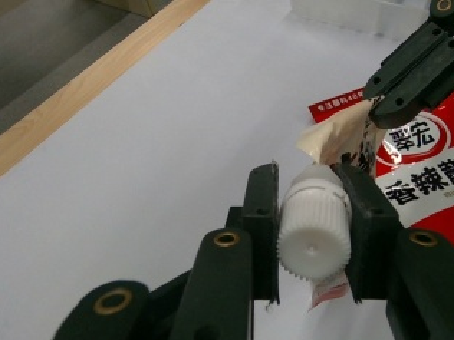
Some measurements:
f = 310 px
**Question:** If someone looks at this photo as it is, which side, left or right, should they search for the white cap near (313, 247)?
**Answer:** right

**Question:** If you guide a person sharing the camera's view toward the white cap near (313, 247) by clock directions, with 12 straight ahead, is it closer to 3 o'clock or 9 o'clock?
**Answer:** 3 o'clock

